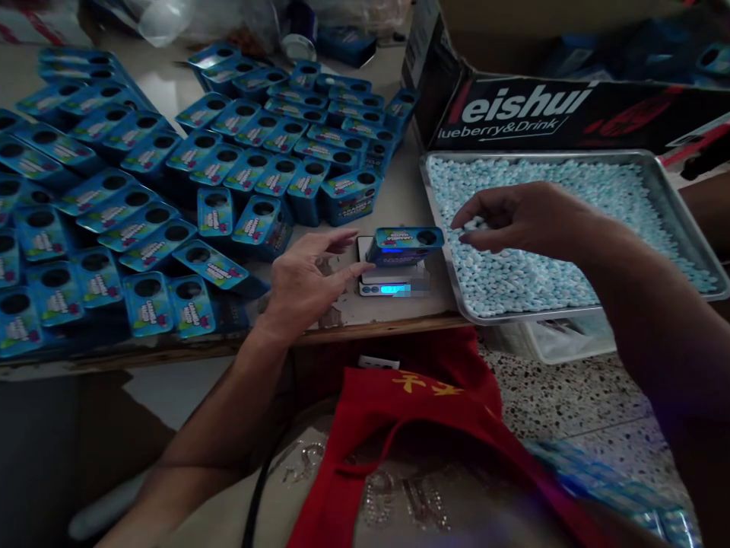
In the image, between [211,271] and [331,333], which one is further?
[331,333]

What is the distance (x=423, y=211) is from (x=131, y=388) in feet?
2.730

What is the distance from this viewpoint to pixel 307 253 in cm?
23.3

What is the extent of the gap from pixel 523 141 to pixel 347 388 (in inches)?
22.76

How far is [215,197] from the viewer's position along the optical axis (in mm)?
309

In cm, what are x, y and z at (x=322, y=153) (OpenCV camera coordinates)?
(-5.6, -20.8, 32.5)

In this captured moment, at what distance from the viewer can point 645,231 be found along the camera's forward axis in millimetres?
456

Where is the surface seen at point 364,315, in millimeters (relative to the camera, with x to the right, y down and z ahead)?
(-1, 80, 354)

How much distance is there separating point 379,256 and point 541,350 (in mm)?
877

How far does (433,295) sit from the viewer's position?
1.219ft

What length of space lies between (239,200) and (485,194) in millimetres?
279

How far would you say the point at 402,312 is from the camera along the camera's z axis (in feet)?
1.181

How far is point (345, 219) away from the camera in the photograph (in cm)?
37.9

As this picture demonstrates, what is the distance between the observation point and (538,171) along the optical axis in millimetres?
462

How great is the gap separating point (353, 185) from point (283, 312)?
8.86 inches

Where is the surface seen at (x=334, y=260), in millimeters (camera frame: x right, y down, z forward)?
(-46, -26, 373)

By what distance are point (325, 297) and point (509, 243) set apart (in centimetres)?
17.5

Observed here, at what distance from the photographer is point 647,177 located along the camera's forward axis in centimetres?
48.0

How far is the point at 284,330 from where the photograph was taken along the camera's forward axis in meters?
0.228

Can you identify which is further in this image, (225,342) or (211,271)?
(225,342)

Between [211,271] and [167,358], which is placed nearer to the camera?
[211,271]
